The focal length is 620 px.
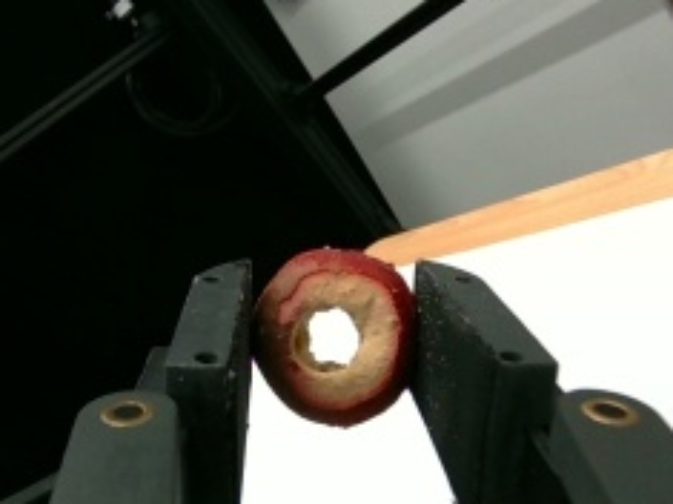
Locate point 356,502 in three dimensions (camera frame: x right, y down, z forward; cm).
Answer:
(1.0, 13.0, 31.7)

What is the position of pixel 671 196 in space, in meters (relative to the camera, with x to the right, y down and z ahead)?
(0.198, -0.033, 0.388)

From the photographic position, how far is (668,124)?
142.0 cm

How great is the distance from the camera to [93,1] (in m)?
1.449

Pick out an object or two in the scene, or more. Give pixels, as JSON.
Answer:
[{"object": "cored apple ring", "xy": [336, 336]}]

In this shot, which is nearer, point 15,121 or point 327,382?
point 327,382

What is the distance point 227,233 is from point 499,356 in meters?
1.566

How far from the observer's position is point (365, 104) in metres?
1.806

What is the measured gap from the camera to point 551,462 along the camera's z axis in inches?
2.75

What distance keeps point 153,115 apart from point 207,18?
0.865 feet

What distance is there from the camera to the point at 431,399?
0.097m

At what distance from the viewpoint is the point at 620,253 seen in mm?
348

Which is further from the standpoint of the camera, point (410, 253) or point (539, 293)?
point (410, 253)

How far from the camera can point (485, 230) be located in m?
0.509

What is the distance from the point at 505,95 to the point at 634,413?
1595 millimetres

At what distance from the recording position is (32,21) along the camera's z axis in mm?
1351

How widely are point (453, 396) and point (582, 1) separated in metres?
1.470

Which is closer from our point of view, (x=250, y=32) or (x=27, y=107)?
(x=27, y=107)
